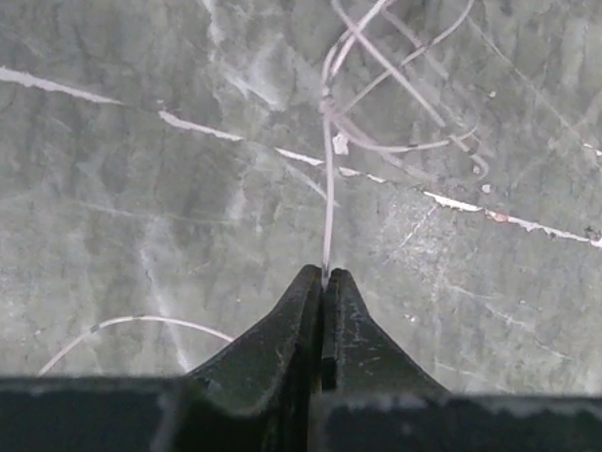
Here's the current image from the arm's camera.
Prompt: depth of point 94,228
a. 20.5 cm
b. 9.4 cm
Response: a. 20.5 cm

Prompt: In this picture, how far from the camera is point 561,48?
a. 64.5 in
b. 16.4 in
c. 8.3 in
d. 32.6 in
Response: c. 8.3 in

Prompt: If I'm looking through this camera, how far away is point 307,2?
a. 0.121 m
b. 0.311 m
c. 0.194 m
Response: c. 0.194 m

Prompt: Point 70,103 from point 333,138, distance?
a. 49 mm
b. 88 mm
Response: b. 88 mm

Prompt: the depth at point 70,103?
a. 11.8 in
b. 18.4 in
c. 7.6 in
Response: c. 7.6 in

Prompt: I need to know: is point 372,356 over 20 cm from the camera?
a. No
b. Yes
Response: a. No

